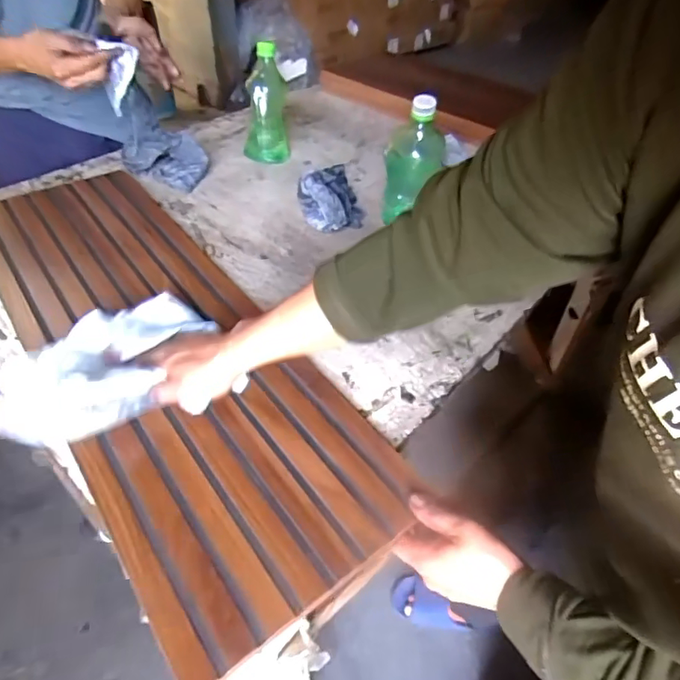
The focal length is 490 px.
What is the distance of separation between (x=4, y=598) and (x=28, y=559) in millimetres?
90

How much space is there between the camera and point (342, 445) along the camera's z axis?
0.491m

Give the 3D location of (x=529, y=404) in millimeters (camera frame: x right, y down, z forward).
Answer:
(583, 198, 1526)

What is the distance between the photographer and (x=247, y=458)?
47.3cm

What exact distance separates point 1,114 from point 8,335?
22.65 inches

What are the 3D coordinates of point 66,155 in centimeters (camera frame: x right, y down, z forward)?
(-56.4, -38.1, 101.7)

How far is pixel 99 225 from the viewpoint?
0.729 m

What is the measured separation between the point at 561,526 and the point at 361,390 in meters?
1.060

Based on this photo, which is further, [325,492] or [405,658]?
[405,658]

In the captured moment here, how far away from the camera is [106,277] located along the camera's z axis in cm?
64.6

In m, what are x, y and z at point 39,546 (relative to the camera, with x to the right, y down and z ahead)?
(-0.728, 0.499, 1.201)

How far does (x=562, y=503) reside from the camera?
1418mm

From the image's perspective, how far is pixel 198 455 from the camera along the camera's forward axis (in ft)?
1.555

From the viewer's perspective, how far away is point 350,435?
1.654ft

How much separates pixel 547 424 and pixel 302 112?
111.0 cm

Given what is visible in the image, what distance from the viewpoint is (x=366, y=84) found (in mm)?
1114

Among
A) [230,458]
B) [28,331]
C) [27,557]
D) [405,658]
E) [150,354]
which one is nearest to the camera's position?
[230,458]

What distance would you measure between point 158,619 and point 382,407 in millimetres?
282

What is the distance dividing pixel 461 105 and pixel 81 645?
1.462 meters

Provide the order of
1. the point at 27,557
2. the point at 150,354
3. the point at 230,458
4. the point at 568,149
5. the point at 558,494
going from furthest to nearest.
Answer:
the point at 558,494 → the point at 27,557 → the point at 150,354 → the point at 230,458 → the point at 568,149

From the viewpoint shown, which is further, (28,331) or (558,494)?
(558,494)

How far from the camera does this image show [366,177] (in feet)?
2.967

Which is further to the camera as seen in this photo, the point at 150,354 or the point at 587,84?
the point at 150,354
